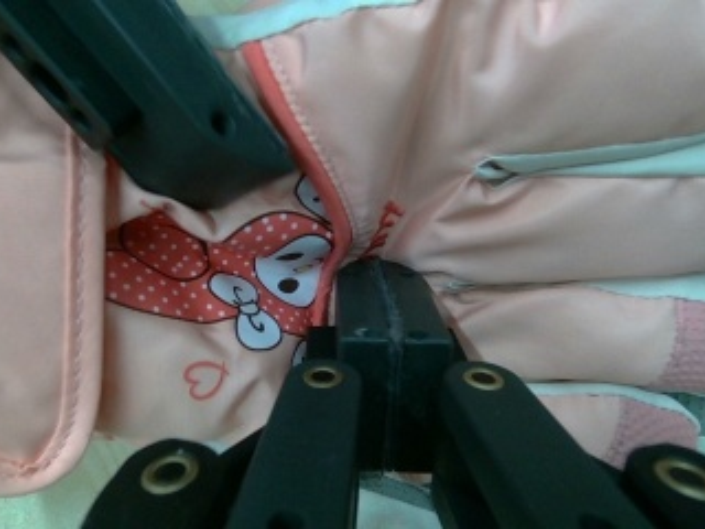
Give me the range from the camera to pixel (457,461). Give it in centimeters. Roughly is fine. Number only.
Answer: 7
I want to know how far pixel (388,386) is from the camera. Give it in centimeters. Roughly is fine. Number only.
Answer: 8
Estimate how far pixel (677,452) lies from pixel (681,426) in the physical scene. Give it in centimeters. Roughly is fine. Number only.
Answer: 6
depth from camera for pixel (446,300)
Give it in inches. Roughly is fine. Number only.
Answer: 5
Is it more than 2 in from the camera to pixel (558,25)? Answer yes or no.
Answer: Yes.
